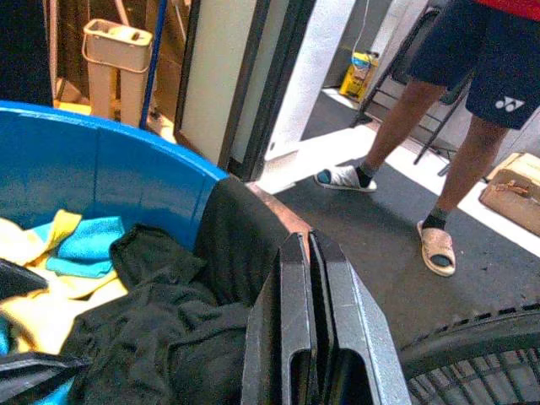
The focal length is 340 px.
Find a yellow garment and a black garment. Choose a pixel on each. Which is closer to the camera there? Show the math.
Yellow garment: pixel (21, 246), depth: about 26.1 cm
Black garment: pixel (240, 236), depth: about 23.2 cm
Depths: 23.2 < 26.1
Closer: black garment
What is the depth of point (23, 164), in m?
0.263
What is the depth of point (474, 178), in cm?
109.4
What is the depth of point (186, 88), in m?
1.139
